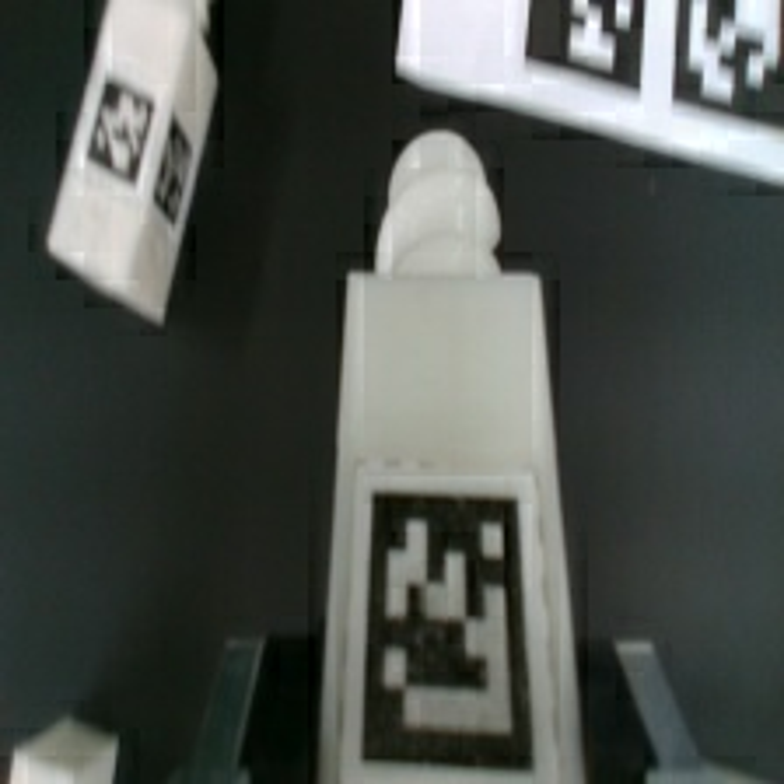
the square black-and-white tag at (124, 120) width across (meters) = 0.018
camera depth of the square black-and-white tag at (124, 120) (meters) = 0.199
